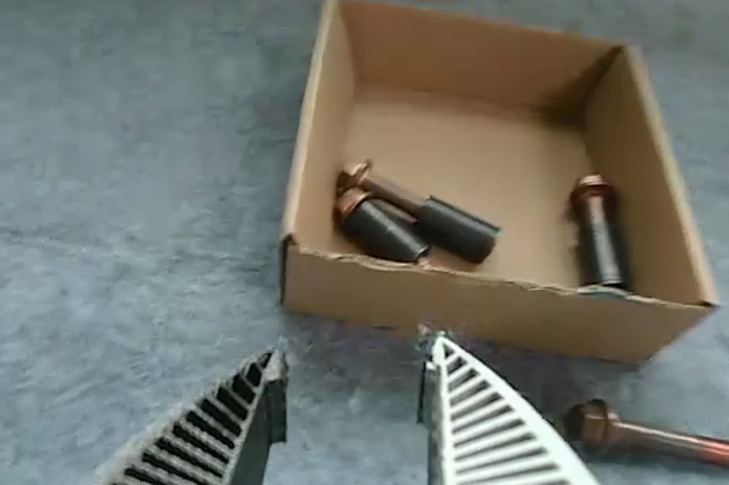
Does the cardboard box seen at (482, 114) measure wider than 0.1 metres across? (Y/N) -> Y
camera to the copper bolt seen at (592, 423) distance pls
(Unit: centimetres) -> 22 centimetres
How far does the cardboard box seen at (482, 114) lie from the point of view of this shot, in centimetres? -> 33 centimetres
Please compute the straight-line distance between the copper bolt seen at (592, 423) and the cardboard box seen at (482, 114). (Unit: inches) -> 7 inches
